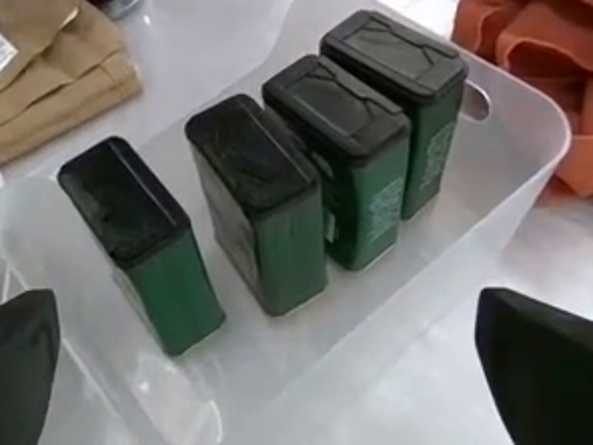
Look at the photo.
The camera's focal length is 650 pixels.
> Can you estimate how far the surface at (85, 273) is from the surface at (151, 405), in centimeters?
About 7.9 centimeters.
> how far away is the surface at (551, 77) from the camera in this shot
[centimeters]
About 33.8 centimeters.
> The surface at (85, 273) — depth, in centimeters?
About 31.8 centimeters.
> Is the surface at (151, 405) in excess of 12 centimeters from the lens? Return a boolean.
True
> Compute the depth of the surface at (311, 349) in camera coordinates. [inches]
About 11.5 inches.
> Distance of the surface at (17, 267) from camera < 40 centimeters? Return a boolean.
True
